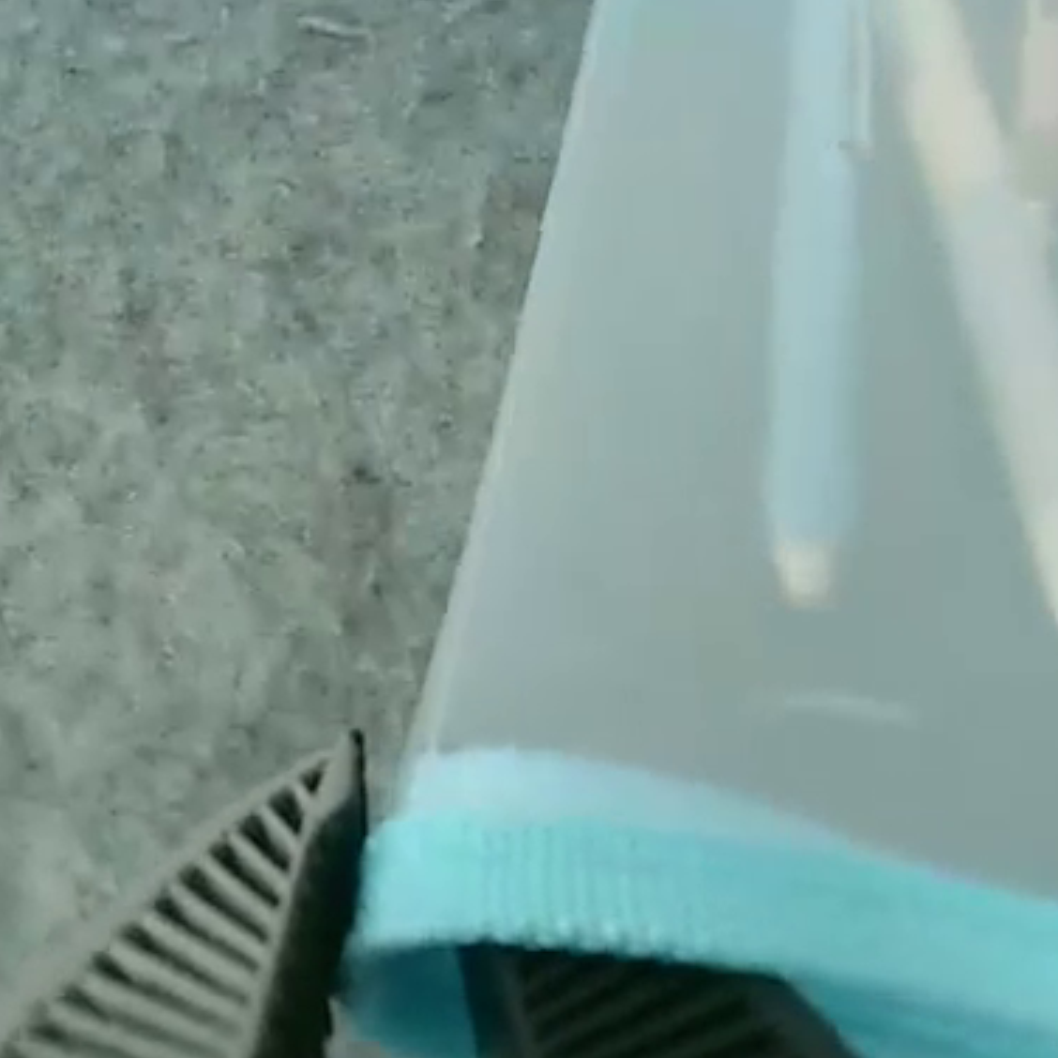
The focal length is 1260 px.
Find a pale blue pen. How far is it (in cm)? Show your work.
Position in the image: (811, 429)
Endpoints: (771, 259), (856, 262)
Span in the image = √((856 - 771)² + (262 - 259)²) = 85 px
True span ≈ 1.2 cm
Depth = focal length × true span / span in the image = 1260 × 1.2 / 85 = 17.8 cm
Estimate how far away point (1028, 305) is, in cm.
17.4
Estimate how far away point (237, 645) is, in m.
0.193
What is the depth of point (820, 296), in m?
0.176
